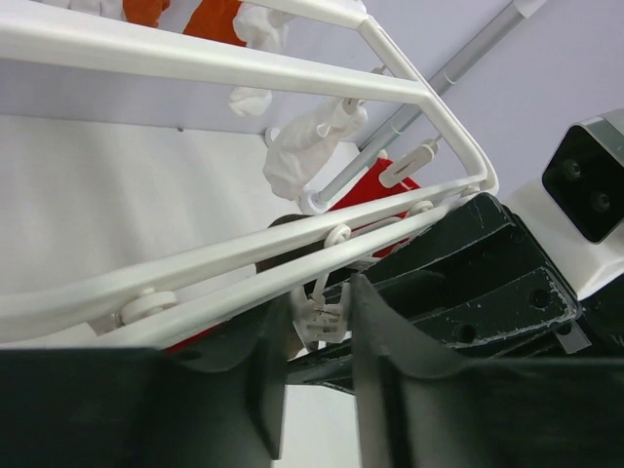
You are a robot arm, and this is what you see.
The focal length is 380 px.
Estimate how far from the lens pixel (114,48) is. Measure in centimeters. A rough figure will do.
It's about 12 cm away.
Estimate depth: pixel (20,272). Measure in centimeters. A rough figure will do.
43 cm, roughly.
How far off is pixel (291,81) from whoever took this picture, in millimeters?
Looks like 179 mm.
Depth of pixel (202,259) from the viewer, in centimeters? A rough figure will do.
About 11 cm from the camera.
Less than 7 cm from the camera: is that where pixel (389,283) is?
nope
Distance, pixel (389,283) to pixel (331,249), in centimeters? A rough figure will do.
My estimate is 5 cm.
